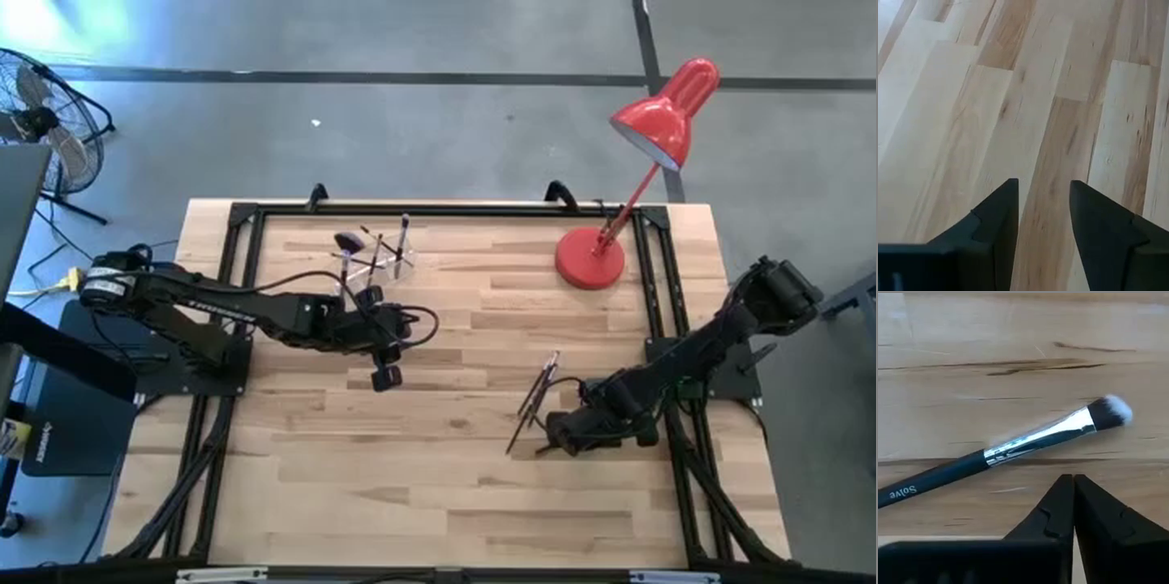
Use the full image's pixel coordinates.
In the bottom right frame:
Where's the slim makeup brush at (978,458) relative to the claw, left or right?
A. left
B. right

A

